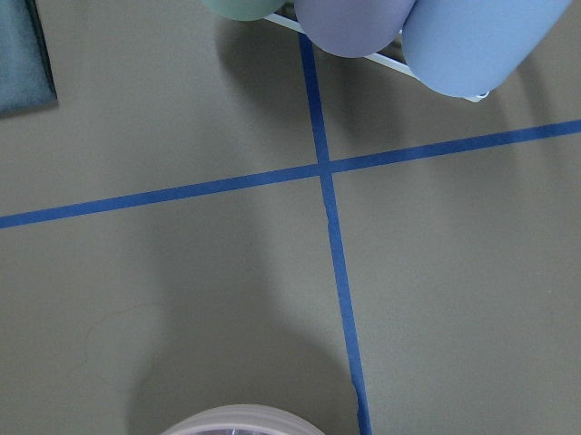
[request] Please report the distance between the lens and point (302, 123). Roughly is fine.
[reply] Point (302, 123) sits about 14 inches away.
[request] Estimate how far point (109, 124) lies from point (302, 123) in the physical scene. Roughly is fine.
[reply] 6 inches or so.
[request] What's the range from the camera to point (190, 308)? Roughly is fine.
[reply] Depth: 14 inches.
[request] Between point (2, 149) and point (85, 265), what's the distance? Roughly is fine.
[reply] Roughly 5 inches.
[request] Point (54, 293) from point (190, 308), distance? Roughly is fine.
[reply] Around 5 inches.
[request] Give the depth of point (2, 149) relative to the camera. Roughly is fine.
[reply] Estimated at 14 inches.
